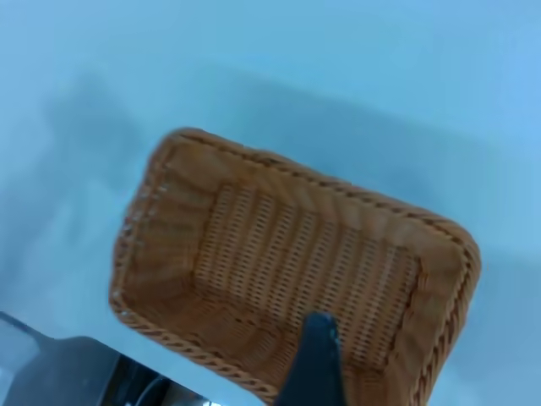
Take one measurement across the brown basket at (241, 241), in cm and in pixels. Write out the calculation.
Physical size ~ 31.8 cm
Opposite edges: (124, 224), (451, 345)
Size in pixels = sqrt((451 - 124)**2 + (345 - 224)**2) = 349 px
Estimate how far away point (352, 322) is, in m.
0.54
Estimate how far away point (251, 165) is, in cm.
47.7
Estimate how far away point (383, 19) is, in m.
0.60
